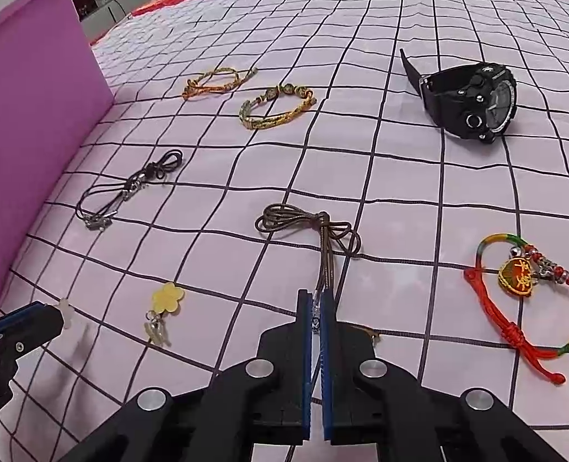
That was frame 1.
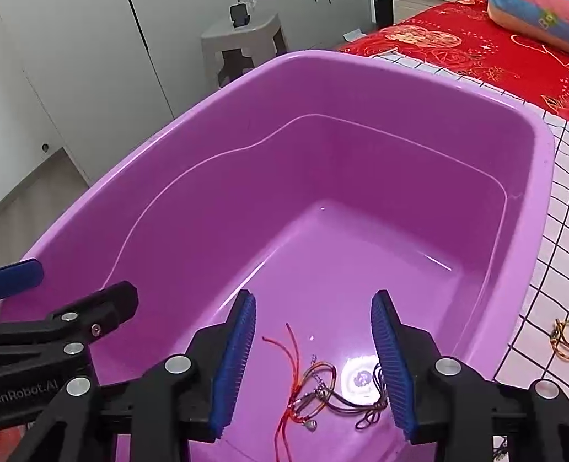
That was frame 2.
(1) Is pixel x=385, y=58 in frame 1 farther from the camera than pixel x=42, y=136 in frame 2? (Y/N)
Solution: N
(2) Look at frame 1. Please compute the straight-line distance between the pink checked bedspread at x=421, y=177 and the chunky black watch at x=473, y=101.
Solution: 2.4 inches
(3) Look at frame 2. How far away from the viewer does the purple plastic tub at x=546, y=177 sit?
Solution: 5.8 inches
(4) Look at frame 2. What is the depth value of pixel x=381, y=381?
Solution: 10.6 inches
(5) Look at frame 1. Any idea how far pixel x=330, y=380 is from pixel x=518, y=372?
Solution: 4.2 inches
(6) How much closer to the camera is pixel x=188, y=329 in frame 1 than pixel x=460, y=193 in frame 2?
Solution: 3.7 inches
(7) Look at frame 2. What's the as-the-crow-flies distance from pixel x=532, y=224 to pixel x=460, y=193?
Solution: 5.6 inches
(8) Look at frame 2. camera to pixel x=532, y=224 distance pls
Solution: 5.2 inches
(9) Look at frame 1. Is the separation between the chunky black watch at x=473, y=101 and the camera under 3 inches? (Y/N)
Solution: N
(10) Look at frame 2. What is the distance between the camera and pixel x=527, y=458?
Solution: 1.9 inches
